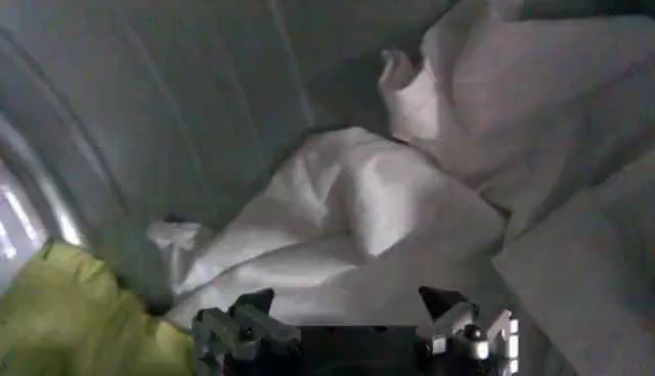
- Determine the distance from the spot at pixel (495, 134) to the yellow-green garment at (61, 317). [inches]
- 33.1 in.
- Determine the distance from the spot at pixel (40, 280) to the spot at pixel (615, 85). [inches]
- 39.1 in.
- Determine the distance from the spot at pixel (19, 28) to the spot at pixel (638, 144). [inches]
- 34.0 in.
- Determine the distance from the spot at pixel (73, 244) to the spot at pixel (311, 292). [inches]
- 25.5 in.
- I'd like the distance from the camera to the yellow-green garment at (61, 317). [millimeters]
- 673 mm.
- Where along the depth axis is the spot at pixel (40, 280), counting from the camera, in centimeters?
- 70.6 cm.
